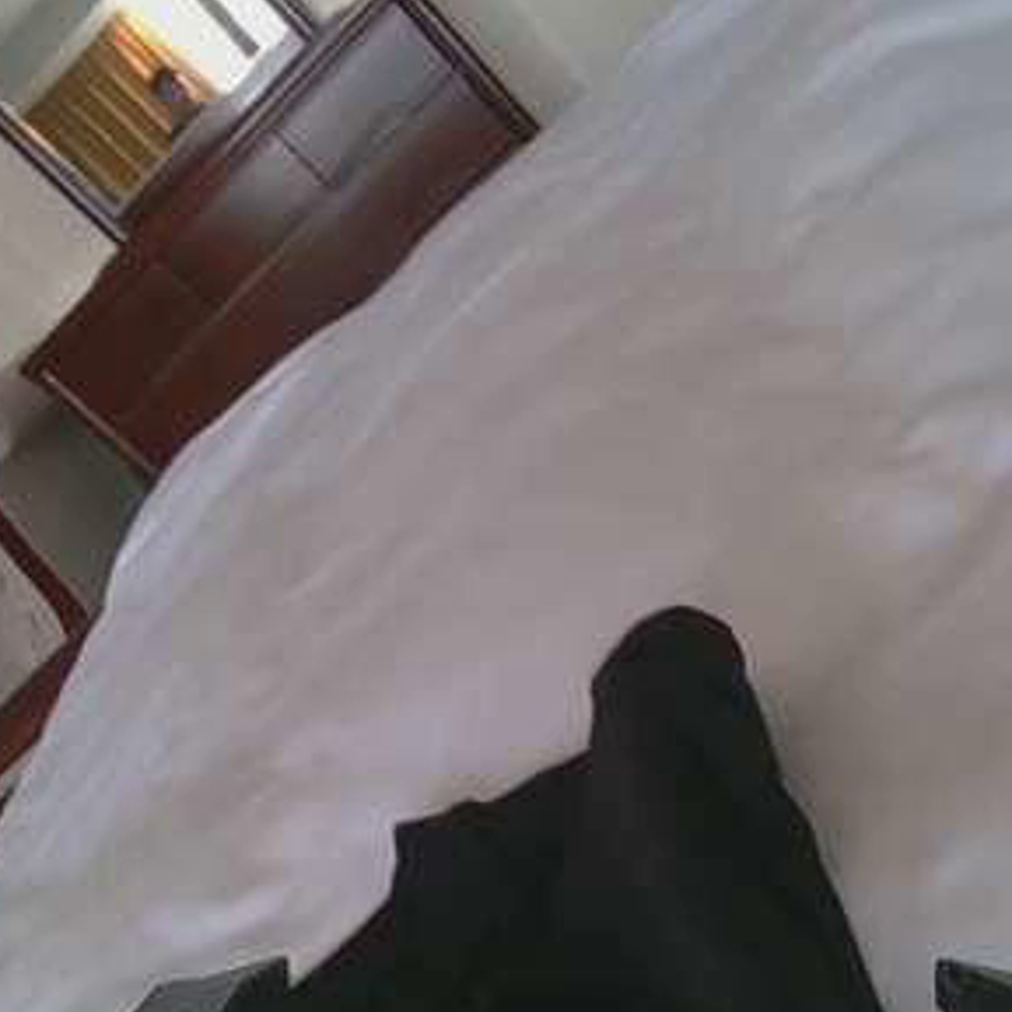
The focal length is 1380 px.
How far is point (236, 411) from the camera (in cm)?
142.5
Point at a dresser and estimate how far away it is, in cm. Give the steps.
Position in the image: (271, 225)
Edge pixels: (67, 400), (470, 53)
Apparent span = sqrt((470 - 67)^2 + (400 - 53)^2) = 532 px
Physical span ≈ 108.7 cm
Depth = focal length * physical span / apparent span = 1380 * 108.7 / 532 = 282.0 cm
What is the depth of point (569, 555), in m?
0.503
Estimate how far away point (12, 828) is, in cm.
92.8
